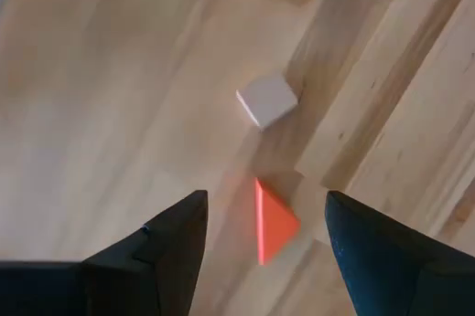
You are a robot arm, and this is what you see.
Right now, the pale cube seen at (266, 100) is 0.093 m from the gripper tips.
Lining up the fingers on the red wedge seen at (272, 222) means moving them 0.009 m right and 0.060 m down.
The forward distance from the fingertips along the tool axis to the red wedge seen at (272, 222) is 0.082 m.
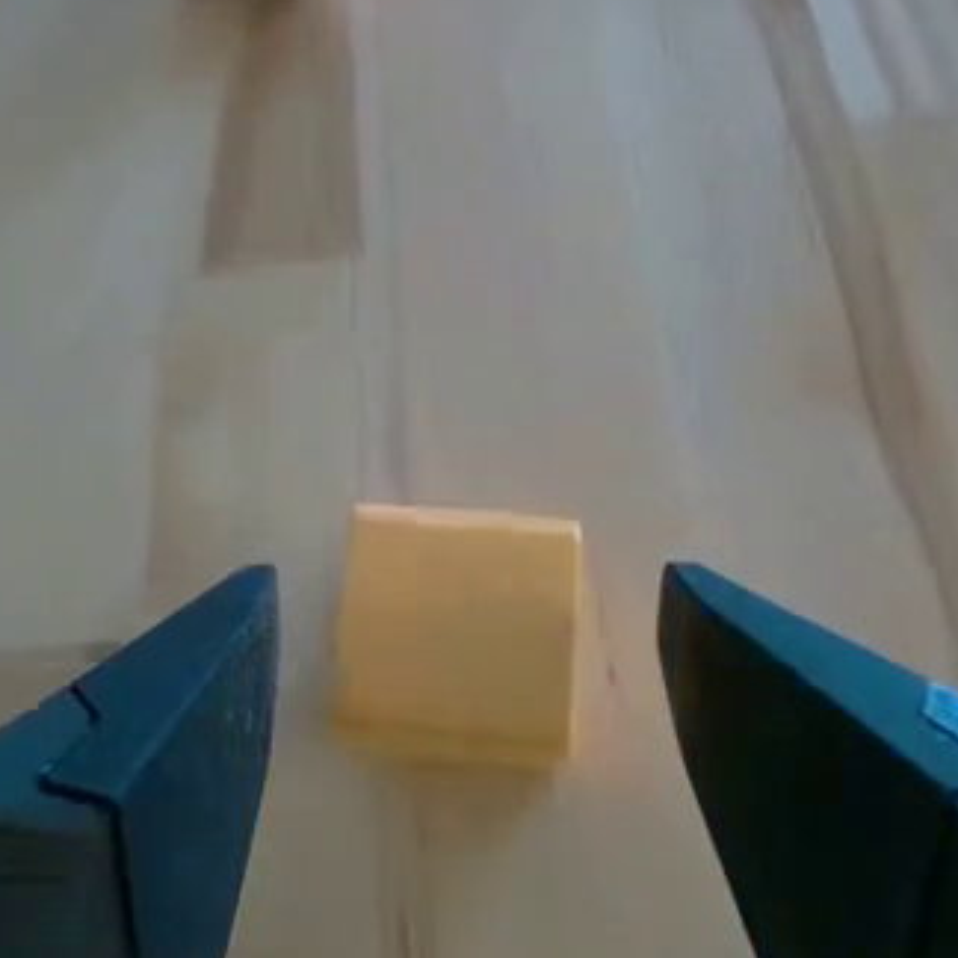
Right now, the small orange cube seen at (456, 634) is 0.014 m from the gripper tips.
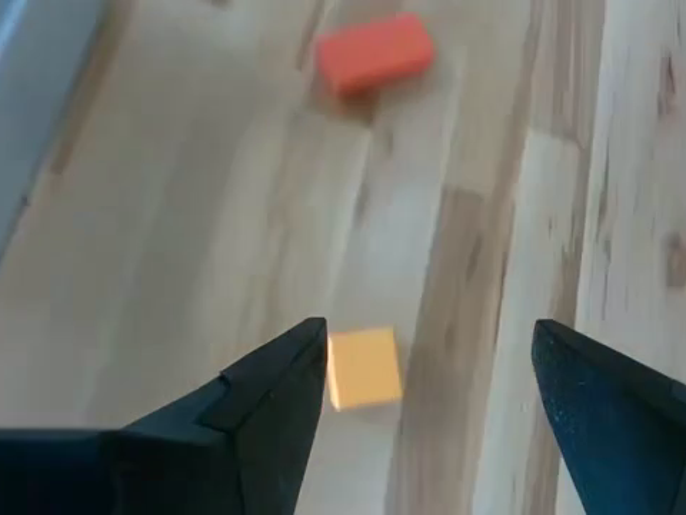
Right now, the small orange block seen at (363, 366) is 0.091 m from the gripper tips.
